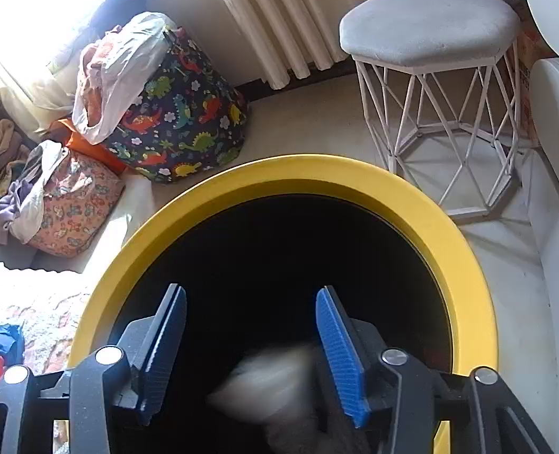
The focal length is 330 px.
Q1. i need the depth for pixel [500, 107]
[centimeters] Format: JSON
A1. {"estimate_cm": 71.3}

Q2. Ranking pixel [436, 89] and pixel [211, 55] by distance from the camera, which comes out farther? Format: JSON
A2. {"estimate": "pixel [211, 55]"}

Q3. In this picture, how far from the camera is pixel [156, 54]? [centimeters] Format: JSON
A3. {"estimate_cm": 82.2}

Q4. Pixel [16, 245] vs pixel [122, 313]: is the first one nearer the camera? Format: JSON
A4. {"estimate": false}

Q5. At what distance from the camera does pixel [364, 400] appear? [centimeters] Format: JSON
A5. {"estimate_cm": 7.1}

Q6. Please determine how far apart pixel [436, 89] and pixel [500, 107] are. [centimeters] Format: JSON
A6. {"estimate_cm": 22.9}

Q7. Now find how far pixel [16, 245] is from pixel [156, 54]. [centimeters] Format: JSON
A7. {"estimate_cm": 119.3}

